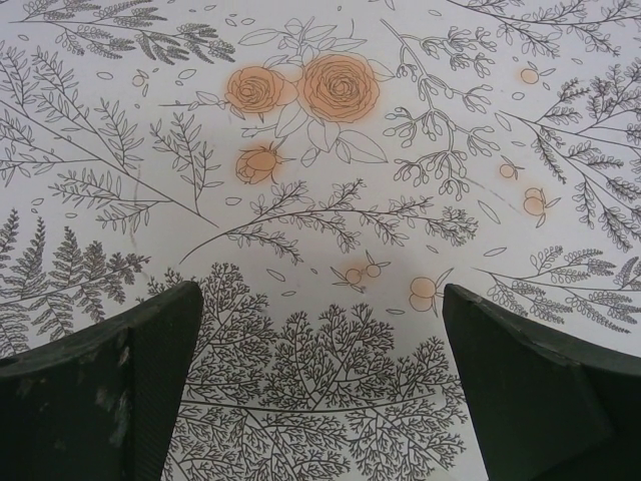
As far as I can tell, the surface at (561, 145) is 18.8 centimeters from the camera.
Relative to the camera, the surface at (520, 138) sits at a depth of 18.9 centimeters.
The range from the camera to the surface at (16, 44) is 19.4 centimeters.
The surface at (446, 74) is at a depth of 19.6 centimeters.
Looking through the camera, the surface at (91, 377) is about 7.6 centimeters away.
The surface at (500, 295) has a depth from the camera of 17.0 centimeters.
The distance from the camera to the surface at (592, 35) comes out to 20.5 centimeters.
